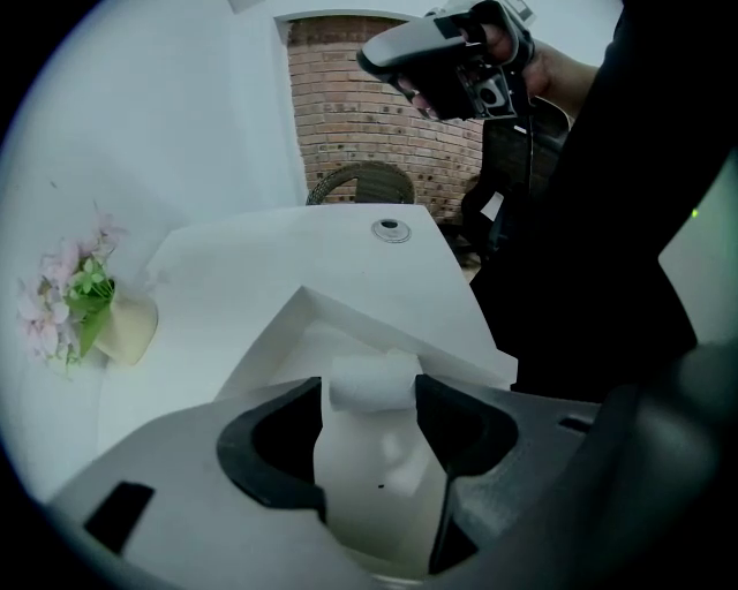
Give a pixel on a small round disc, and its distance along the optical axis in millimetres. If it isn't there, say unknown.
=> column 393, row 232, 279 mm
